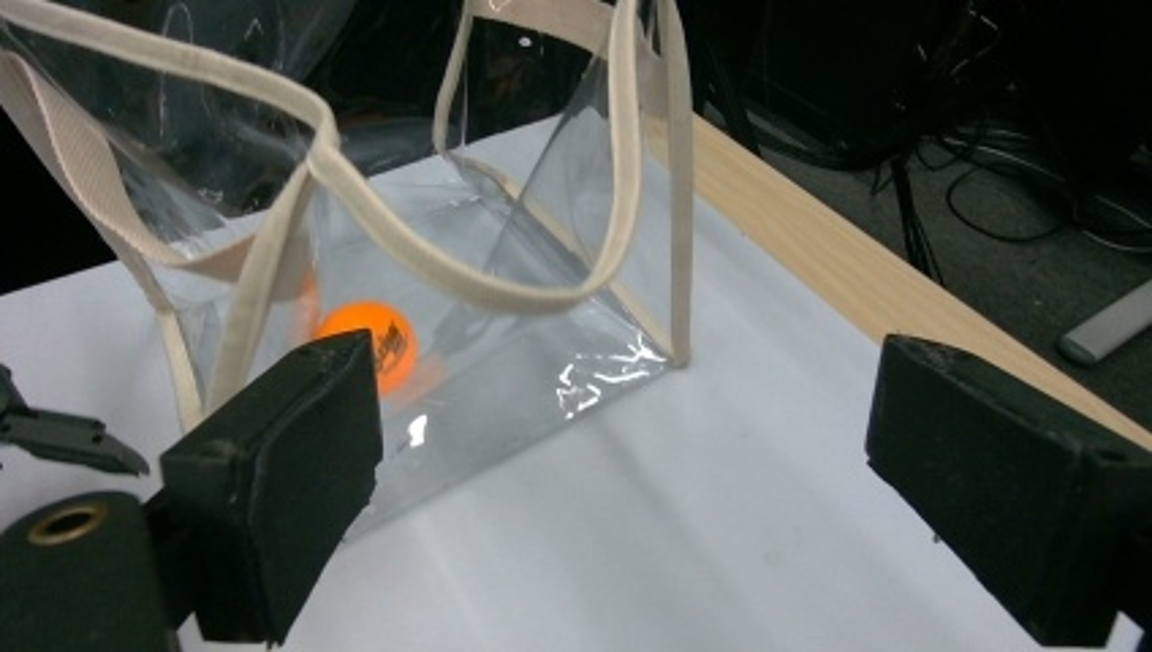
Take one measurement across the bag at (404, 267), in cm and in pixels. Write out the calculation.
Real size ≈ 30.5 cm
Edges: (129, 267), (688, 267)
Size in the image = 688 − 129 = 559 px
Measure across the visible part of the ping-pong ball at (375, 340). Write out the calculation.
Real size ≈ 3.9 cm
Edges: (338, 307), (409, 370)
Size in the image = √((409 − 338)² + (370 − 307)²) = 95 px
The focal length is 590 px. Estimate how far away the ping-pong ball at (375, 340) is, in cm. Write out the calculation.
Depth = focal length × real size / size in the image = 590 × 3.9 / 95 = 24.2 cm
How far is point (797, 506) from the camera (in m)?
0.286
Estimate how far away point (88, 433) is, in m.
0.199
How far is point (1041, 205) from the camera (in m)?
1.423
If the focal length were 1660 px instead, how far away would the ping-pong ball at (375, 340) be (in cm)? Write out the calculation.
Depth = focal length × real size / size in the image = 1660 × 3.9 / 95 = 68.1 cm
